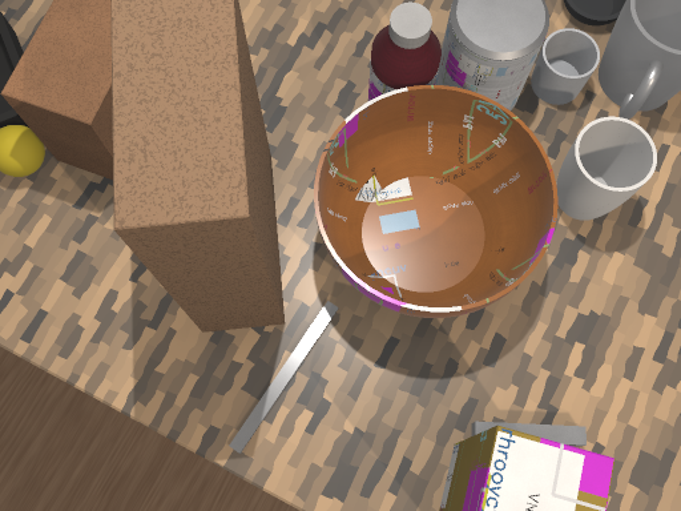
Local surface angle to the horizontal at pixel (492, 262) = 53°
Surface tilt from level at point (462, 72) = 90°
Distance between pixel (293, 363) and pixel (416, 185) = 18.0 cm
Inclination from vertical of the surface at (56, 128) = 0°
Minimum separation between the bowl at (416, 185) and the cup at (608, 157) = 2.3 cm
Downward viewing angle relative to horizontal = 73°
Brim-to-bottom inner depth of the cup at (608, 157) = 7.7 cm
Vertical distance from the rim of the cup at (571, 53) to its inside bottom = 4.2 cm
